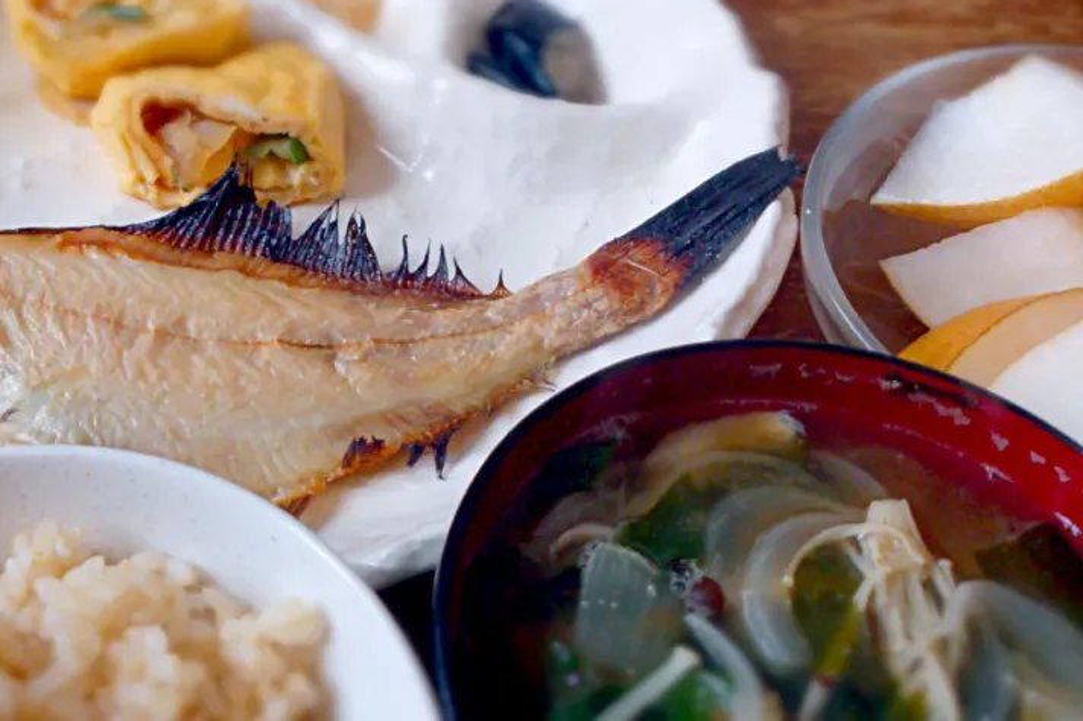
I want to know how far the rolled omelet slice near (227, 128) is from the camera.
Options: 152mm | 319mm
319mm

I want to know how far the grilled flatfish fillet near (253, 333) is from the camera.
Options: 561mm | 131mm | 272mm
272mm

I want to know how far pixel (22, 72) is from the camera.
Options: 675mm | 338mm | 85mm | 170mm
338mm

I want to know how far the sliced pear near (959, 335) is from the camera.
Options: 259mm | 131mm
259mm

